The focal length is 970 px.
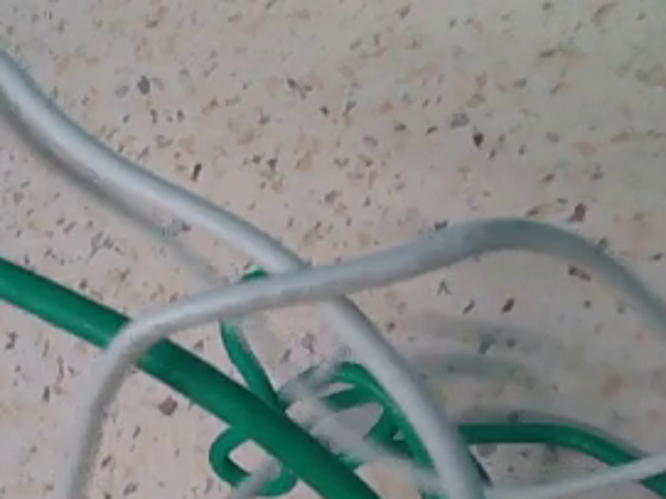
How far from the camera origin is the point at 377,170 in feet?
0.572

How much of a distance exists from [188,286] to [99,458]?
0.036 metres

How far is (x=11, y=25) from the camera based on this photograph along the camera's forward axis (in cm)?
24.6

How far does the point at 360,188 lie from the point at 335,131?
0.014 metres

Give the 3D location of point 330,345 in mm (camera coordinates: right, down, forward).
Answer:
(0, 17, 164)

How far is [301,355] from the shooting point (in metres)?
0.166

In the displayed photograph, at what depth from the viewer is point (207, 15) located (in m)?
0.213

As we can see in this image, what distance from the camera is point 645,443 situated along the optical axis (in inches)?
5.18

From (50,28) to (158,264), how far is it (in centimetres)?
7.9

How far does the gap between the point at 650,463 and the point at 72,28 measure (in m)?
0.168

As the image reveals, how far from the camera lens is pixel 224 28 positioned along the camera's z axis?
0.684 ft

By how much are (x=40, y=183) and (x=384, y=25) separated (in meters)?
0.084

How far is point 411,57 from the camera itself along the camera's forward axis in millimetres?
181

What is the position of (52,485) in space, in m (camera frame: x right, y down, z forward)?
(-0.052, 0.045, 0.181)

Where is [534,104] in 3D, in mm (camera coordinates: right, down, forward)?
(34, -24, 164)

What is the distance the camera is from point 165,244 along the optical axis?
0.602ft

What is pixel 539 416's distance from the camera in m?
0.141
